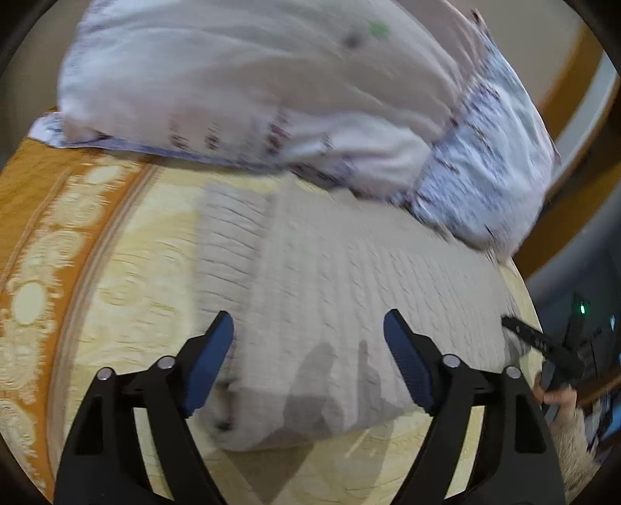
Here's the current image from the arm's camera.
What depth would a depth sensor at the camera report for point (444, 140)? That's 29 centimetres.
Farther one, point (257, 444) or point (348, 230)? Point (348, 230), by depth.
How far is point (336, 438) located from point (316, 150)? That's roughly 25 centimetres.
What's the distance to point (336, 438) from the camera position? Around 12 centimetres.
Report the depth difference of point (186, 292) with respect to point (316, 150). Depth difference is -9 centimetres.
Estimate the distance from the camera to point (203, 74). Maybe 14 centimetres.
